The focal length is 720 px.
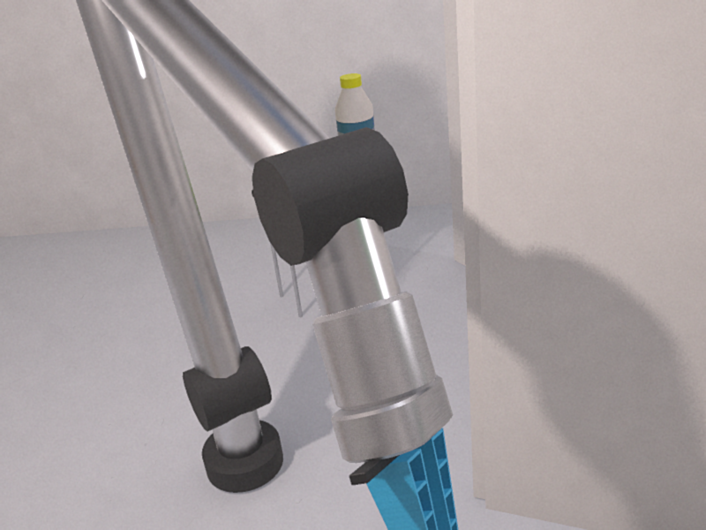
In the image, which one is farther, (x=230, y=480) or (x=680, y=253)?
(x=230, y=480)

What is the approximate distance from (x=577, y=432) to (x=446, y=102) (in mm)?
779

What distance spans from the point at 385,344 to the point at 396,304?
25 mm

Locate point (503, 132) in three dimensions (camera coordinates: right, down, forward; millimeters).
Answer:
(111, -98, 535)

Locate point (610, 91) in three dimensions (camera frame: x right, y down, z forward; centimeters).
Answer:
(17.6, -11.9, 49.3)

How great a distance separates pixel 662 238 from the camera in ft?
1.741

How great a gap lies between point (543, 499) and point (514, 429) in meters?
0.087

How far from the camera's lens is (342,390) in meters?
0.422

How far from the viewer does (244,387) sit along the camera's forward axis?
743 millimetres

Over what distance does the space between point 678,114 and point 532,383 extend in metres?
0.262

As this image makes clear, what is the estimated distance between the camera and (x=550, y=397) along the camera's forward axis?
0.637m

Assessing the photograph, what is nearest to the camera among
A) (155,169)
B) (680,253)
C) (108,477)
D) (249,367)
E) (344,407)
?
(344,407)

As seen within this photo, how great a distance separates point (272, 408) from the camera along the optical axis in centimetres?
90.6

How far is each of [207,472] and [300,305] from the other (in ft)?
1.113

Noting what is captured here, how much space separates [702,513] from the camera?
0.639m

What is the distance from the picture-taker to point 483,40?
1.664 ft

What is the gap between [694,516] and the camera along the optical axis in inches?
25.36

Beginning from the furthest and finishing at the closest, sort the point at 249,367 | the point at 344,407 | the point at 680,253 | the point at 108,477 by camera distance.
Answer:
the point at 108,477 → the point at 249,367 → the point at 680,253 → the point at 344,407

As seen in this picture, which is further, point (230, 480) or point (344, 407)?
point (230, 480)

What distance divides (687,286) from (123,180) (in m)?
1.115

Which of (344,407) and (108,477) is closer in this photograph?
(344,407)

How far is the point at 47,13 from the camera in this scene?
1248 mm

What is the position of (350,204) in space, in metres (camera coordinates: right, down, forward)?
(-0.001, -0.035, 0.417)
